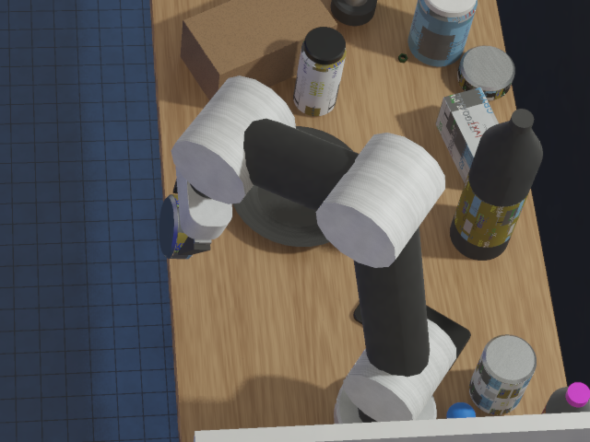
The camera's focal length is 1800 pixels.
(1) Distance of point (x=370, y=418) relative to the can seen at (x=502, y=374)?
(A) 0.29 m
(B) 0.08 m
(C) 0.12 m
(D) 0.19 m
Solution: D
(2) Quick one: depth of the jar seen at (x=319, y=71)?
(A) 1.34 m
(B) 2.60 m
(C) 5.03 m
(D) 0.69 m
Solution: B
(3) Checking: how far is the can seen at (x=502, y=374) from my camera right now?
(A) 7.47 m
(B) 4.23 m
(C) 1.36 m
(D) 2.40 m
Solution: D
(4) Determine the distance from the bottle seen at (x=496, y=188) to point (x=427, y=8).
(A) 1.05 m
(B) 0.37 m
(C) 0.62 m
Solution: B
(5) How far does point (x=549, y=332) lie from the point of view of this shot?
(A) 12.31 m
(B) 2.56 m
(C) 5.61 m
Solution: B
(6) What is the direct line distance between the jar seen at (x=319, y=71) and point (x=270, y=24)?
(A) 0.12 m
(B) 0.09 m
(C) 0.18 m
Solution: A
(7) How far away from the viewer does the bottle seen at (x=496, y=188) sit?
(A) 4.85 m
(B) 2.44 m
Solution: B
